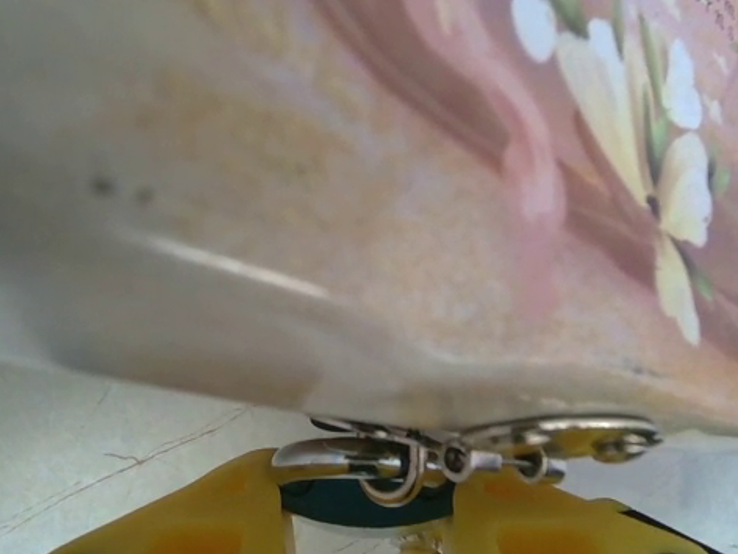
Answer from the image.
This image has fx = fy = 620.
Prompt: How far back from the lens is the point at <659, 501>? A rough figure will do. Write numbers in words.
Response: twenty-nine centimetres

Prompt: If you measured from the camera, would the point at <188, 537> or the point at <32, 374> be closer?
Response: the point at <188, 537>

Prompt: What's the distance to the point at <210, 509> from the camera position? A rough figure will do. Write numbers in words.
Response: seven centimetres

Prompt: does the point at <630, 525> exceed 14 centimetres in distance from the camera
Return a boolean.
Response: false

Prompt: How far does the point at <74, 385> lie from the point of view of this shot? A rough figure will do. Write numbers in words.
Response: twelve centimetres

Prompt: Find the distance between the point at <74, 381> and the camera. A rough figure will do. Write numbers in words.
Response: twelve centimetres

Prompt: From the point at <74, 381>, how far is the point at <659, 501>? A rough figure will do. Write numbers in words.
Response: twenty-seven centimetres

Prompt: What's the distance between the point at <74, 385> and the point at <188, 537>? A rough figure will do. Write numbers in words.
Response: seven centimetres

